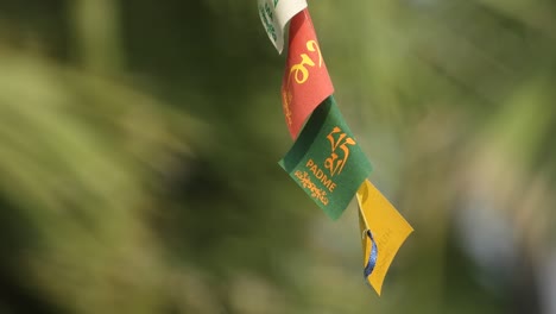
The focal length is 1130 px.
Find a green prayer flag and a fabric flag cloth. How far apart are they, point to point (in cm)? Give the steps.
Green prayer flag: at (327, 159), depth: about 71.1 cm
Fabric flag cloth: at (303, 74), depth: about 70.0 cm
Offset across the image: about 5.5 cm
Depth offset = 71.1 - 70.0 = 1.1 cm
Total distance = sqrt(offset across the image^2 + depth offset^2) = sqrt(5.5^2 + 1.1^2) = 5.6 cm
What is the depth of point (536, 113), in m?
0.871
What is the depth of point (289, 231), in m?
0.843
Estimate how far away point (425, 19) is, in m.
0.855
